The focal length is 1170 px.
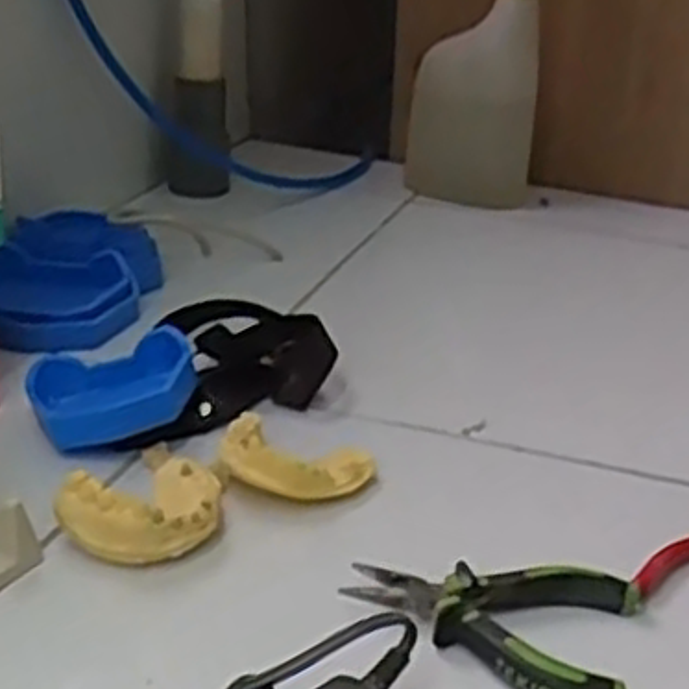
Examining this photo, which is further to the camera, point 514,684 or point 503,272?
point 503,272

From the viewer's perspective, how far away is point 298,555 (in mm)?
484

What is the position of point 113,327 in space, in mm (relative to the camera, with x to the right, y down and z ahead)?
(-134, -9, 688)

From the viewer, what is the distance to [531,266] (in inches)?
34.12

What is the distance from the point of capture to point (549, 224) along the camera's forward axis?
3.019 ft

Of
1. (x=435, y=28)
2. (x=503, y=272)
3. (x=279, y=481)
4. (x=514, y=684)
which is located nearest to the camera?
(x=514, y=684)

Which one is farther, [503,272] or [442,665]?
[503,272]

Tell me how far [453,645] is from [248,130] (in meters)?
0.718

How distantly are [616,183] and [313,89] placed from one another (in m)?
0.280

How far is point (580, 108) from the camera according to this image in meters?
0.958

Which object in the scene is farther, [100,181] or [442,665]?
[100,181]

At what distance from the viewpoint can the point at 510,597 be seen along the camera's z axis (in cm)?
46.0

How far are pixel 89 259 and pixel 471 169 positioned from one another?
1.189 feet

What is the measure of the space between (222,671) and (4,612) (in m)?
0.089

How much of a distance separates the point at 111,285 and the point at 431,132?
35.9cm

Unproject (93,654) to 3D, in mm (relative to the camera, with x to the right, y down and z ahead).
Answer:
(-92, 114, 430)

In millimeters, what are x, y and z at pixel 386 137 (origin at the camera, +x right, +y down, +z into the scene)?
(38, -183, 1043)

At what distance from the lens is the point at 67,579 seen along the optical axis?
46.5 centimetres

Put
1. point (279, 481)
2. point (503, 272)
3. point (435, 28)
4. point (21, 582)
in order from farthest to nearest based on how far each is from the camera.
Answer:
point (435, 28) → point (503, 272) → point (279, 481) → point (21, 582)

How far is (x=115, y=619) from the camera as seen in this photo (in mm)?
447

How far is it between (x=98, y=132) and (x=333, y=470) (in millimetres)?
464

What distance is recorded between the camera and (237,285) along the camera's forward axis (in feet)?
2.582

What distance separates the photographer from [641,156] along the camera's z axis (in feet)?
3.136
